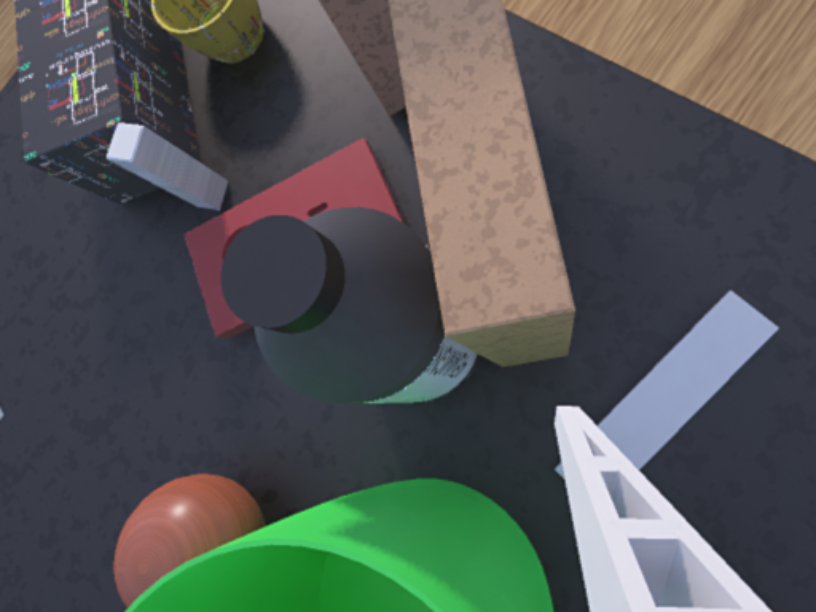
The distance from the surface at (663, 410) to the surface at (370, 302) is 16.2 centimetres.
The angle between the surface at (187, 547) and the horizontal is 34°.
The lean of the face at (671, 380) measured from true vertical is 90°.
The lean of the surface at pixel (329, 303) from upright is 4°.
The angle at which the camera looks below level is 72°.
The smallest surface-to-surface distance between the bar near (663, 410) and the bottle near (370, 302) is 5.8 centimetres.
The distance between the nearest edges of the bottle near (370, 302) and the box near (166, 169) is 11.8 centimetres.
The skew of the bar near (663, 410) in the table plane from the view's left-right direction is 44°.
